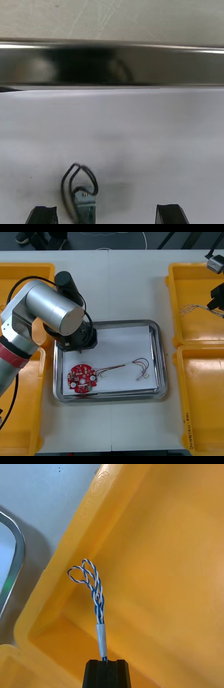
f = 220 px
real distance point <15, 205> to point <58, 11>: 3.7 in
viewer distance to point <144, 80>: 2.5 in
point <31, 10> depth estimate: 3.1 in
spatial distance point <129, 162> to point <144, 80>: 2.3 in
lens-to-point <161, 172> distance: 4.6 in
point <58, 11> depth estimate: 3.1 in
